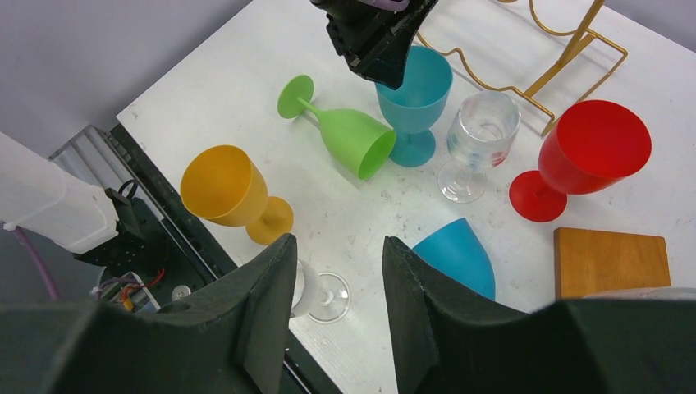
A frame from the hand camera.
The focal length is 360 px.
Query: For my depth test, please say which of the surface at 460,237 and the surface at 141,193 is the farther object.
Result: Of the surface at 460,237 and the surface at 141,193, the one with the larger depth is the surface at 141,193.
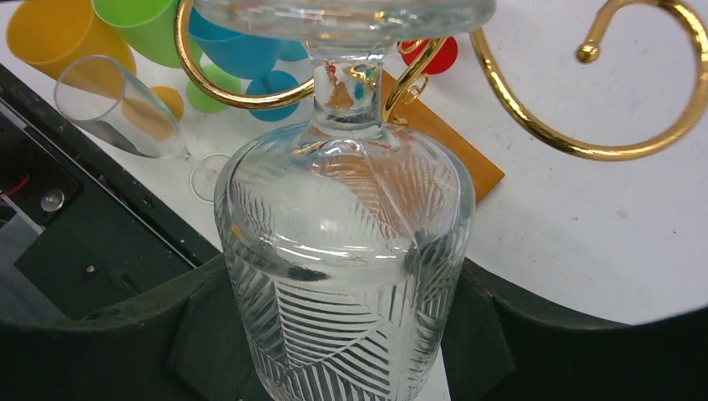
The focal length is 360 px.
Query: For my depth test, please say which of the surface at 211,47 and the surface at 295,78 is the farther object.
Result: Of the surface at 211,47 and the surface at 295,78, the one with the larger depth is the surface at 295,78.
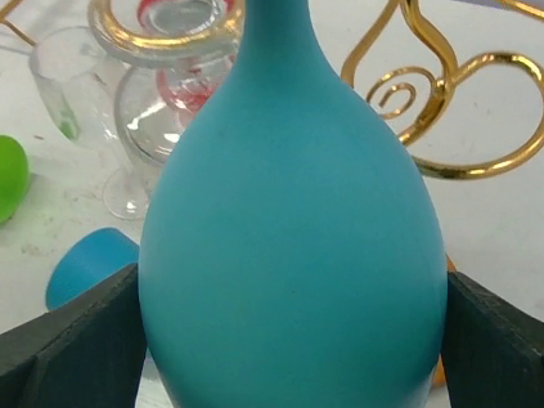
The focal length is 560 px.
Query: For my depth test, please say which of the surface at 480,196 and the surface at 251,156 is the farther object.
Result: Of the surface at 480,196 and the surface at 251,156, the one with the larger depth is the surface at 480,196.
